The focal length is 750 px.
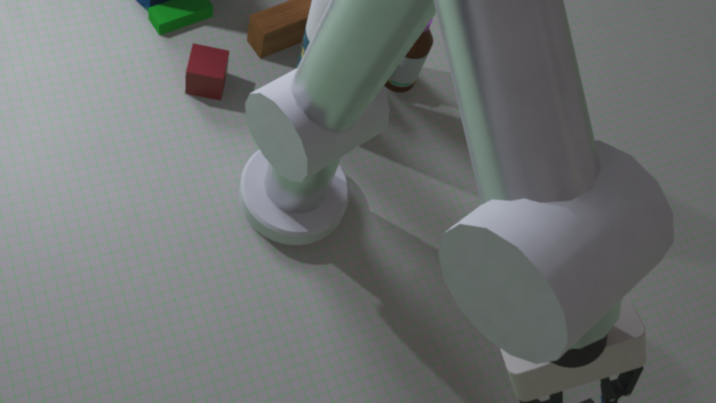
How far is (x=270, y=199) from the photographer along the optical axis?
0.968 meters

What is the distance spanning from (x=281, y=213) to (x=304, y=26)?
1.025 ft

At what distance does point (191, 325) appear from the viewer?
906 millimetres

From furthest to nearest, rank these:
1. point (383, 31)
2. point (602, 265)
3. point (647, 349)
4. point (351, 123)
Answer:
point (647, 349) → point (351, 123) → point (383, 31) → point (602, 265)

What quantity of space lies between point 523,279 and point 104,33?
32.16 inches

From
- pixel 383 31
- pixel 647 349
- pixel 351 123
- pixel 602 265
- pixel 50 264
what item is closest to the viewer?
pixel 602 265

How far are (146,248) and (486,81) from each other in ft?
1.923

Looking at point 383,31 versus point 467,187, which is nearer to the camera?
point 383,31

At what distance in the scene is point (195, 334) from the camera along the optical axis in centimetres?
90.2

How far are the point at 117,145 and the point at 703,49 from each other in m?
1.006

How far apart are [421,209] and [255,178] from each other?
0.237 metres

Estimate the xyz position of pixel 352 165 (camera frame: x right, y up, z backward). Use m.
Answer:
(-0.007, 0.050, -1.061)

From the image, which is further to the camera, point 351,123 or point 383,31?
point 351,123

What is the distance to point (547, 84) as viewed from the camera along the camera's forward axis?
18.82 inches

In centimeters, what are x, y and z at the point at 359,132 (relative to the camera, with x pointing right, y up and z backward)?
(0.1, 7.6, -82.4)

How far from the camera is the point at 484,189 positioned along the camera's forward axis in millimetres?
511

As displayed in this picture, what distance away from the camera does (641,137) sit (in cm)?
120.3

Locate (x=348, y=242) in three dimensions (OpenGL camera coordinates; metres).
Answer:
(-0.013, -0.055, -1.003)

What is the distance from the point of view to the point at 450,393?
3.070ft

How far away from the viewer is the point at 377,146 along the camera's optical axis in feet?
3.562

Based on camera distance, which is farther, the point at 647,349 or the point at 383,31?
the point at 647,349

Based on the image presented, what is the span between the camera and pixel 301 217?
967mm

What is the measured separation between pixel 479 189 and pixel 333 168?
393mm
